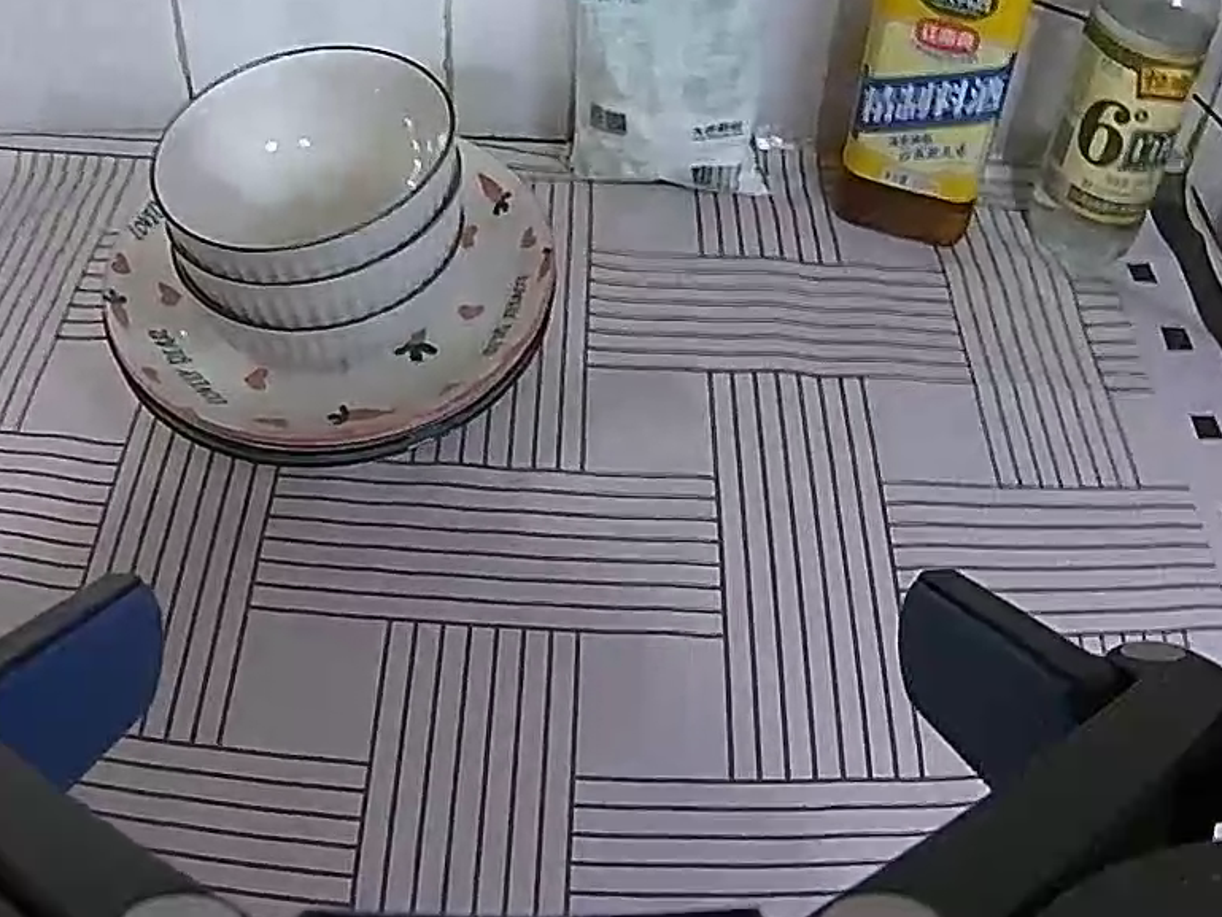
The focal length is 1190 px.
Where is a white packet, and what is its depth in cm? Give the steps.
Pixel: (665, 18)
Endpoints: (574, 67), (758, 62)
Span in the image = sqrt((758 - 574)^2 + (67 - 62)^2) = 184 px
Physical span: about 9.3 cm
Distance from the camera = focal length * physical span / span in the image = 1190 * 9.3 / 184 = 60.1 cm
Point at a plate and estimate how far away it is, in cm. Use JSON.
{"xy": [188, 361], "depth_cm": 50.0}
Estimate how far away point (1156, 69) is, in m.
0.511
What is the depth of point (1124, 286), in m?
0.587
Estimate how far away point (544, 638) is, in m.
0.439
